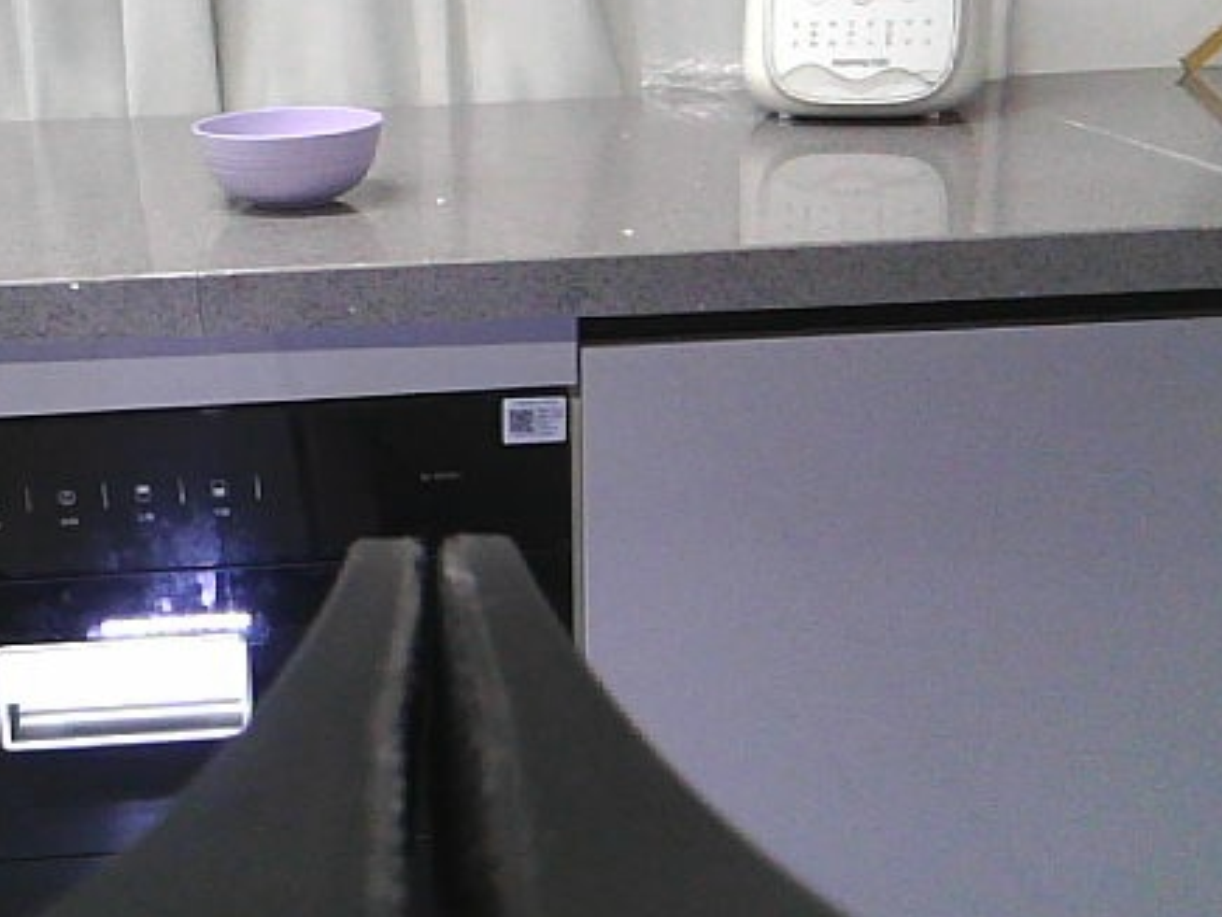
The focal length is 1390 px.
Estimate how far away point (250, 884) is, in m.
0.07
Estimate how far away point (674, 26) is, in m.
1.43
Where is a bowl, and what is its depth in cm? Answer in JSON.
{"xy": [273, 155], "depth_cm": 90.9}
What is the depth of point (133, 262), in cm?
83.6
